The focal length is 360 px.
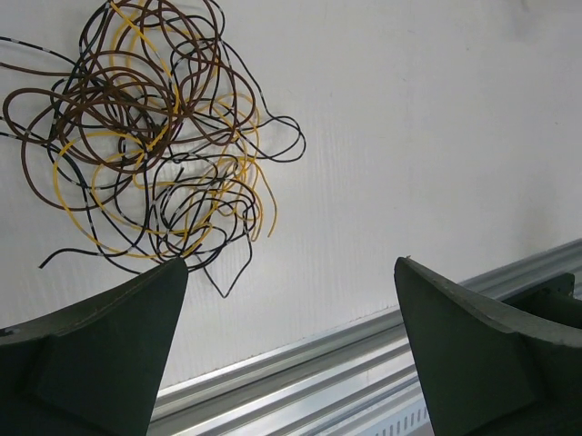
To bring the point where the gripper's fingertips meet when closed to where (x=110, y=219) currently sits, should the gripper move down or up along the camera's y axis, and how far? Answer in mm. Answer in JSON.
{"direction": "up", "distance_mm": 24}

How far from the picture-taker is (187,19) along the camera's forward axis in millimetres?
227

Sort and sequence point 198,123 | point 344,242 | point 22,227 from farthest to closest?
point 344,242 > point 198,123 > point 22,227

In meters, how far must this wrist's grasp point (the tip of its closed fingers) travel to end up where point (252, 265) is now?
0.14

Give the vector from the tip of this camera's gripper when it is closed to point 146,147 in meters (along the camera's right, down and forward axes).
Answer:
(-0.082, -0.069, 0.071)

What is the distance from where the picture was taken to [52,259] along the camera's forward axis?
218mm

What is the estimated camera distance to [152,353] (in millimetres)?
114

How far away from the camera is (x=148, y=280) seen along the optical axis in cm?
11.4

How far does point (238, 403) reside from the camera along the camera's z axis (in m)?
0.30

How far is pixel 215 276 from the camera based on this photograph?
27.0cm

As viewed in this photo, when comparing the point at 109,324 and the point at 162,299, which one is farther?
the point at 162,299

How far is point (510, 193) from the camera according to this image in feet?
1.43

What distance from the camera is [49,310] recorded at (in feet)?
0.73

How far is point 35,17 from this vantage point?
7.63 inches

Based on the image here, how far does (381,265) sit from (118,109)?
264mm

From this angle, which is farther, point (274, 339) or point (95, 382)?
point (274, 339)

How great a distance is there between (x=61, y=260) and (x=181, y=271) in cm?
12.5

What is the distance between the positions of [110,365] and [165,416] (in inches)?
8.72

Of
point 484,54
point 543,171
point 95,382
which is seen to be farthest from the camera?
point 543,171

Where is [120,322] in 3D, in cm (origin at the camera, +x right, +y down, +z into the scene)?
(-4.2, 2.4, 9.4)

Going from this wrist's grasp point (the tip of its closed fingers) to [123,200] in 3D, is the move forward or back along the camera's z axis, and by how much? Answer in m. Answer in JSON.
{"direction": "forward", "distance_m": 0.081}

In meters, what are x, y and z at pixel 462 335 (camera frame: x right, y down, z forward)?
(0.046, 0.027, 0.088)

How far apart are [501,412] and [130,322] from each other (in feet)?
0.30

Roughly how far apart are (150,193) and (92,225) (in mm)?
41

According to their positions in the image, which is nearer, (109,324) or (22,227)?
(109,324)

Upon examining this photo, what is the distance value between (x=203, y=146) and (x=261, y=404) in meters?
0.22

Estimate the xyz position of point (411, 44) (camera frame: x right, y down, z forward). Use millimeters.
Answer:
(122, -172, 317)
